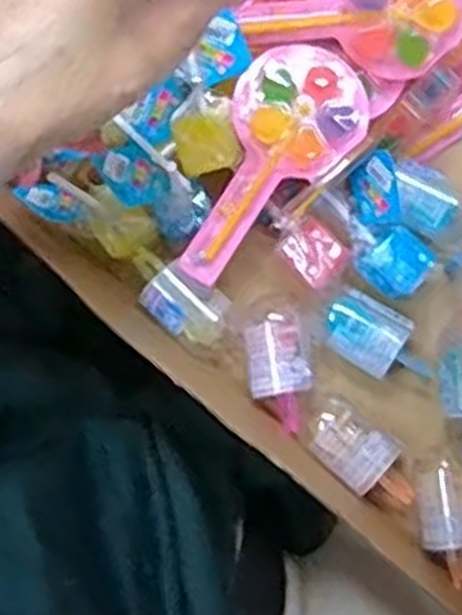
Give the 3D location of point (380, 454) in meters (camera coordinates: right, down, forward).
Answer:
(0.073, 0.071, 0.440)

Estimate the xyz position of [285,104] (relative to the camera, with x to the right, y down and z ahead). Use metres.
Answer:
(0.027, -0.102, 0.442)

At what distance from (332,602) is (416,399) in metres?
0.12

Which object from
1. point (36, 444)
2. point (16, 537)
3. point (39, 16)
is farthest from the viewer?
point (36, 444)

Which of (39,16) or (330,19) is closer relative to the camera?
(39,16)

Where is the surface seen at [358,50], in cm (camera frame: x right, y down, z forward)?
(6.6, -13.4, 45.2)

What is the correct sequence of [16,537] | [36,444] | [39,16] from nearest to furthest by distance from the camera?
[39,16], [16,537], [36,444]

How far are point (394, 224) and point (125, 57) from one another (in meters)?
0.19

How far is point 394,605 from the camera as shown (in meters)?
0.49

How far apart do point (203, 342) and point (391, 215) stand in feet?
0.38

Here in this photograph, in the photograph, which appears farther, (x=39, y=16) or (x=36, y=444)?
(x=36, y=444)

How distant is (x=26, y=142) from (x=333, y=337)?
0.20 meters

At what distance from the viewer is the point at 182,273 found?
1.466ft

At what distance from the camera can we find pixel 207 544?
0.46m

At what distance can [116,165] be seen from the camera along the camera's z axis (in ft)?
1.46

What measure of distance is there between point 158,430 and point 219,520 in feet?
0.20

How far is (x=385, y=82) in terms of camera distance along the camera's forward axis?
45.7 cm

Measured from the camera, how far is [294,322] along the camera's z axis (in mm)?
454

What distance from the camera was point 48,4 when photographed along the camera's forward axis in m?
0.29

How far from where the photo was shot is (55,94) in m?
0.30

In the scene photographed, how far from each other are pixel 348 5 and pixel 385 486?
0.25m

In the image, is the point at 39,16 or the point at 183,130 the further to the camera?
the point at 183,130

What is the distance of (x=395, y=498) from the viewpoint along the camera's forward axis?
18.50 inches
